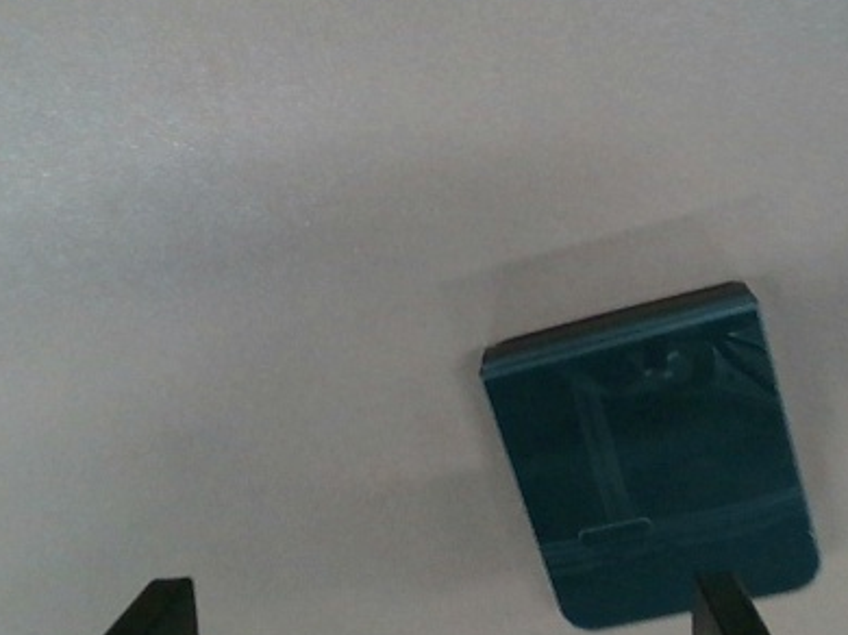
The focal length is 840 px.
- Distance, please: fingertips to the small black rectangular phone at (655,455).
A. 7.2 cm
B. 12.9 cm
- A. 7.2 cm
